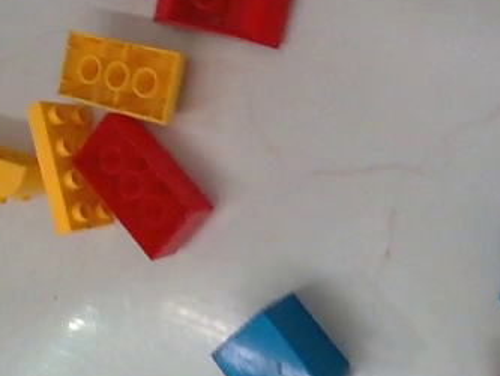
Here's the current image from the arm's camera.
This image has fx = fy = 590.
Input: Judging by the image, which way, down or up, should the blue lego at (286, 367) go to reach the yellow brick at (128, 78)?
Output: Up.
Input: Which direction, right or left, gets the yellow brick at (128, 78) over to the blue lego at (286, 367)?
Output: Right.
